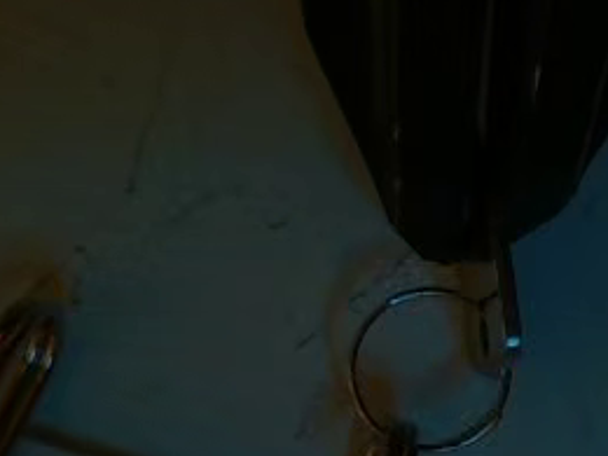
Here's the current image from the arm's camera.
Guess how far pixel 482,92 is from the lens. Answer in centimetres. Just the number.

7.6

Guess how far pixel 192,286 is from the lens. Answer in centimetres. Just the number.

10.6

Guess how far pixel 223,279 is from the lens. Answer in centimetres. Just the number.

10.6

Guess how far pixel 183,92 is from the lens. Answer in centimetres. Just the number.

10.8

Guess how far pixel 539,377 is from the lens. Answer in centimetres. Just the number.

10.4

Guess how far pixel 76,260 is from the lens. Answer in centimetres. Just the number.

10.7

